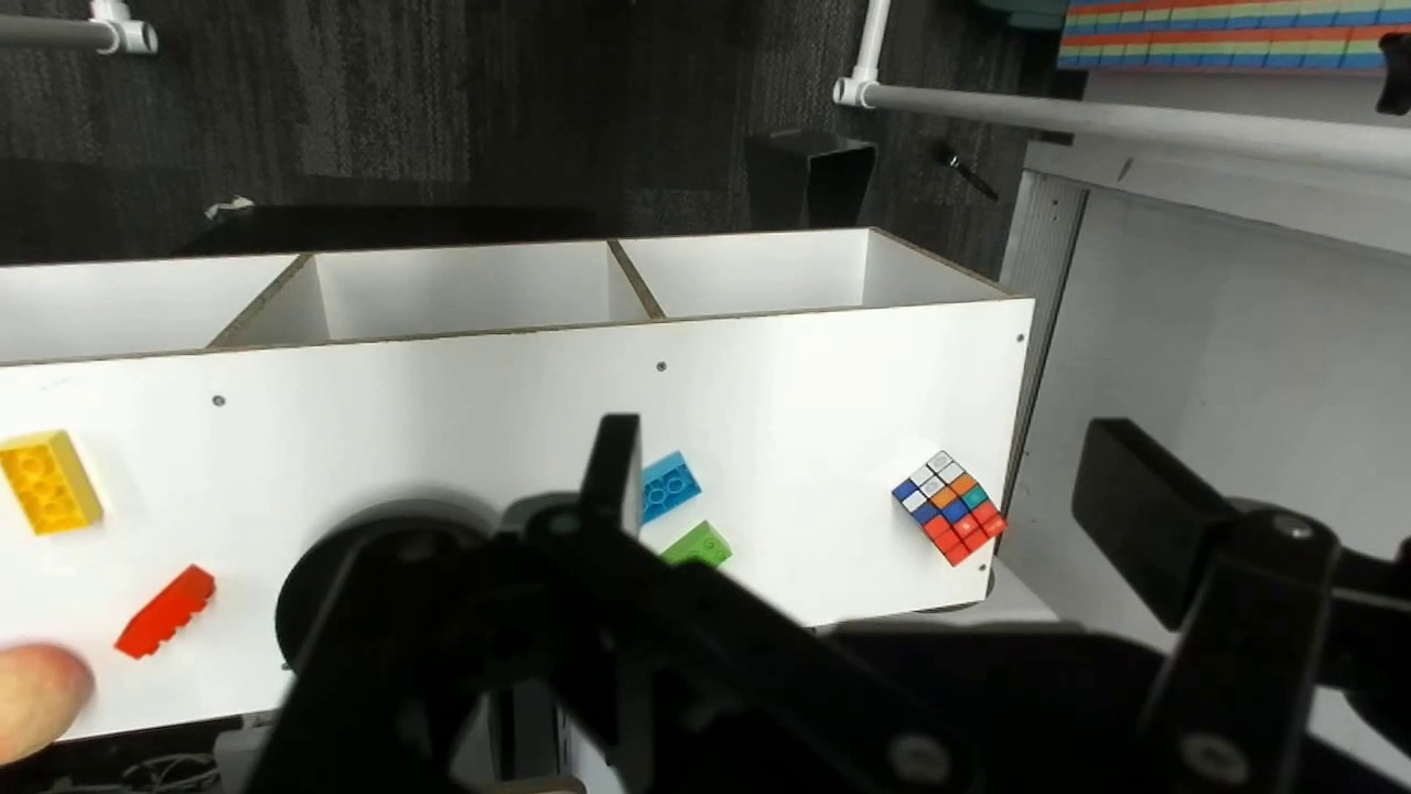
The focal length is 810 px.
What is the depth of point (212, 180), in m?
1.284
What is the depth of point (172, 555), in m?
0.572
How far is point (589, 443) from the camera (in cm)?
61.1
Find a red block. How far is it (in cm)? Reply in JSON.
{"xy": [183, 597], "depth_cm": 57.7}
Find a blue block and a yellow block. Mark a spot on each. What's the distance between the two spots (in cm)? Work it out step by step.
Blue block: at (668, 483), depth: about 62.7 cm
Yellow block: at (41, 464), depth: about 51.1 cm
Gap across the image: about 39.1 cm
Depth gap = 62.7 - 51.1 = 11.6 cm
Total distance = sqrt(gap across the image^2 + depth gap^2) = sqrt(39.1^2 + 11.6^2) = 40.8 cm
